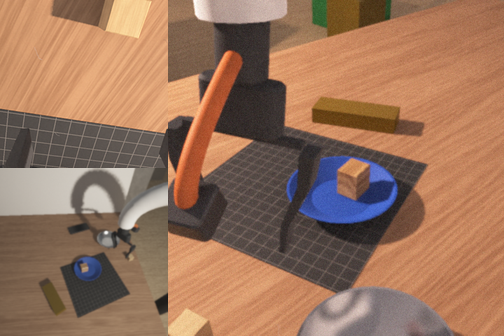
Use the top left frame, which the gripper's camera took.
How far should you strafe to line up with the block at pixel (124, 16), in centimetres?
right by 2.3
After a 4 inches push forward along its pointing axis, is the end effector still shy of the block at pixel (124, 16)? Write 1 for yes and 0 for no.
0
